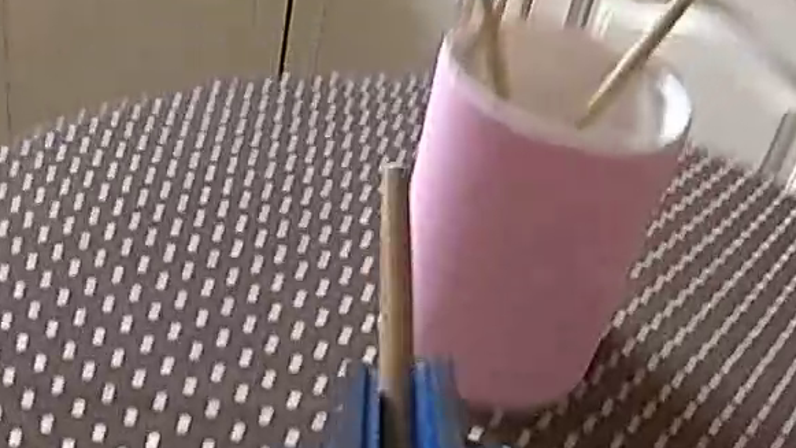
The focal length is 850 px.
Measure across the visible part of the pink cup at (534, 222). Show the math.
Actual span ≈ 13.8 cm
Edges: (493, 411), (578, 28)
Span in the image = √((578 − 493)² + (411 − 28)²) = 392 px
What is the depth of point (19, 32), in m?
0.95
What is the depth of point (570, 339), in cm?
27.7
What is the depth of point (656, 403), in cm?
30.2
